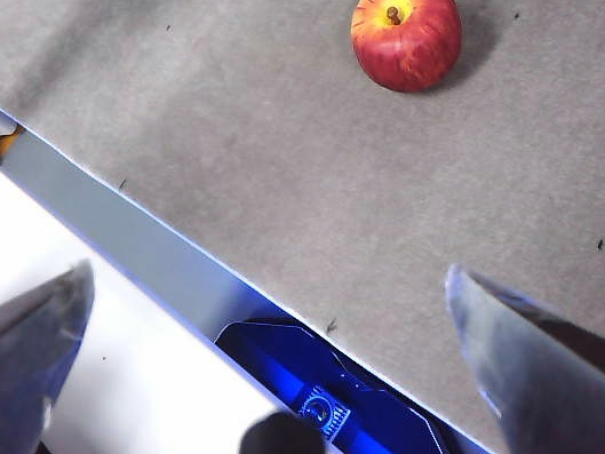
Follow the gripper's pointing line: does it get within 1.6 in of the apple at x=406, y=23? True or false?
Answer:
false
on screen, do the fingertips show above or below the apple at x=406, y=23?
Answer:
below
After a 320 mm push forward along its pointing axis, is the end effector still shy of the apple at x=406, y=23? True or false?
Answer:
false
